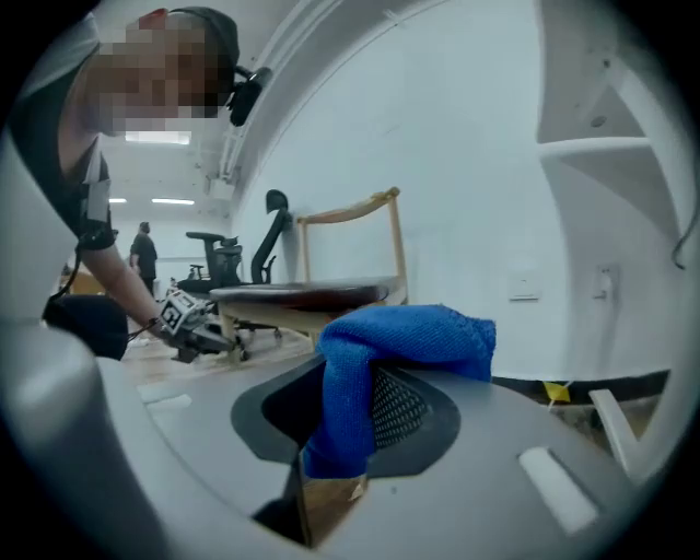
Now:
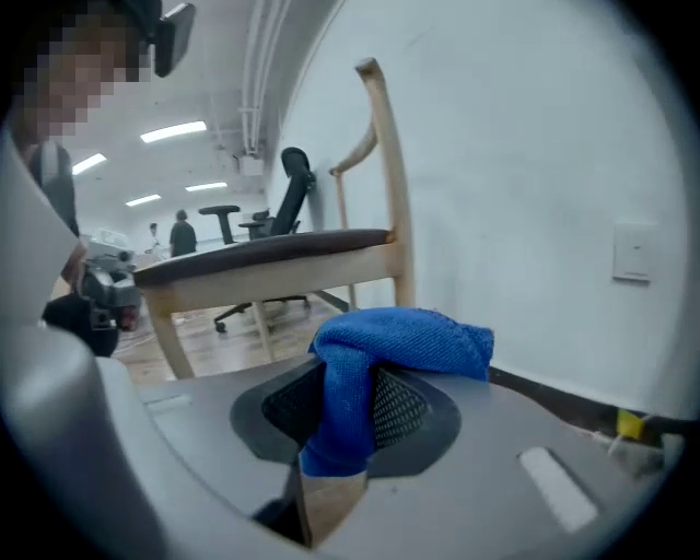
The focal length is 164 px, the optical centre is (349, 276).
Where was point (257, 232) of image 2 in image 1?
[232, 260]
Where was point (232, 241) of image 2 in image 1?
[214, 268]
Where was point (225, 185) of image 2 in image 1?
[192, 204]
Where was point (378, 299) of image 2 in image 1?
hidden
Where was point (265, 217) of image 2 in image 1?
[232, 244]
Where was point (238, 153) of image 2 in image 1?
[212, 175]
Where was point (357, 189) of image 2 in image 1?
[332, 237]
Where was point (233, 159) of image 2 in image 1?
[205, 179]
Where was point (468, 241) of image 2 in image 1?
[412, 282]
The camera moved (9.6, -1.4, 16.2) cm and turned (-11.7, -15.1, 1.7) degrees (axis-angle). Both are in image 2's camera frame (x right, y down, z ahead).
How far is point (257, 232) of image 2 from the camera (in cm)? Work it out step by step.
Match in image 1: (232, 260)
Lens distortion: too large to triangulate
Depth by eye ≈ 135.2 cm
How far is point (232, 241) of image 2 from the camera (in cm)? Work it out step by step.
Match in image 1: (214, 268)
Lens distortion: too large to triangulate
Depth by eye ≈ 79.1 cm
